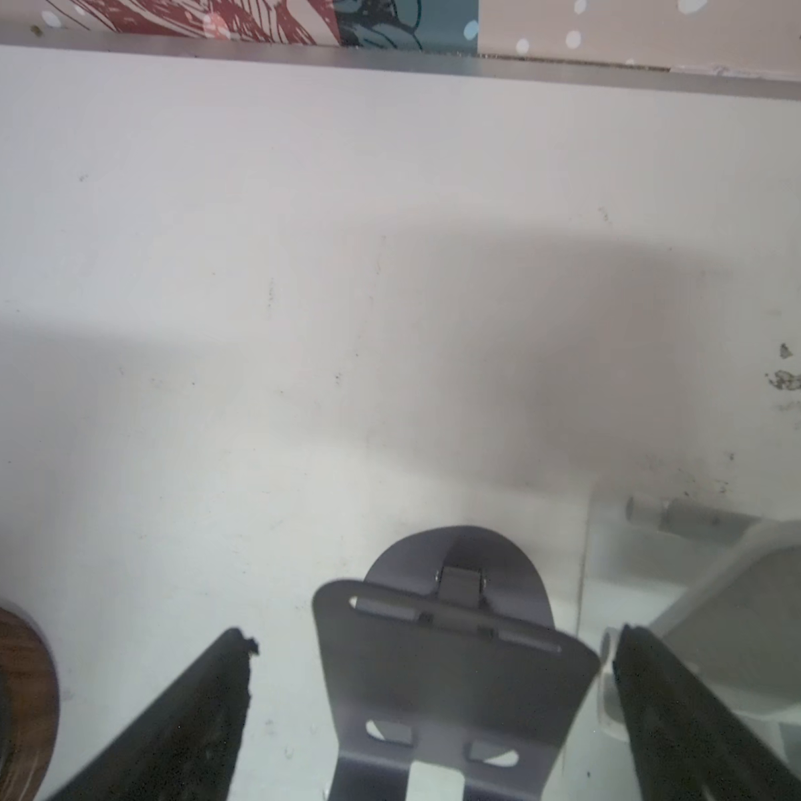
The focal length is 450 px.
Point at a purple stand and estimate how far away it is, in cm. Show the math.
Location: (450, 687)
Endpoints: (322, 663), (601, 663)
Apparent size = 601 - 322 = 279 px
Real size ≈ 6.2 cm
Distance = focal length · real size / apparent size = 450 · 6.2 / 279 = 10.0 cm
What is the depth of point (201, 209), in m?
0.244
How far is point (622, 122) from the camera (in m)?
0.239
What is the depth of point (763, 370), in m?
0.203
